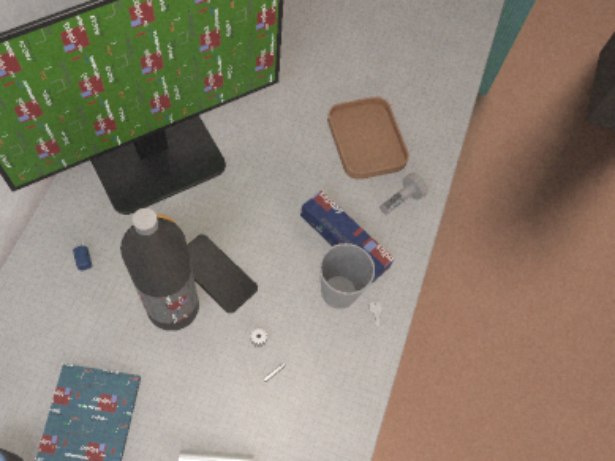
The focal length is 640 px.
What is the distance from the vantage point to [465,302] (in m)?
1.920

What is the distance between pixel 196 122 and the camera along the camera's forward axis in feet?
3.978

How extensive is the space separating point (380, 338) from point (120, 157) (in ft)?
1.859

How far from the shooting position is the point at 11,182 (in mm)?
1015

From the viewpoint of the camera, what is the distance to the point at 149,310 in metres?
0.967

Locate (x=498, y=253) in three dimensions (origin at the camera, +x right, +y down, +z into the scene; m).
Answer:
(0.577, 0.071, 2.002)

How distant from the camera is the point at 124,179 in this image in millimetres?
1146

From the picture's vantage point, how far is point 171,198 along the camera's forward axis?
1.147m

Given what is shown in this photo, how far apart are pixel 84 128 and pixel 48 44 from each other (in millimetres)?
187

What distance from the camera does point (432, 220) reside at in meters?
1.167

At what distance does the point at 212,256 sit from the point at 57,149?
30.6 cm

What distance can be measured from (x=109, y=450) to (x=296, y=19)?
3.012 feet

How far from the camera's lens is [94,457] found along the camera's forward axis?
92.3 centimetres

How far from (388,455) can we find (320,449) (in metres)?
0.801

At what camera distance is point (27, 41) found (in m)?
0.814

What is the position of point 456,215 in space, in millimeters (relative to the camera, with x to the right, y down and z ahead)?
(460, -45, 2050)

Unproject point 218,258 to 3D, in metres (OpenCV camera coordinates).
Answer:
(-0.151, 0.047, 1.092)
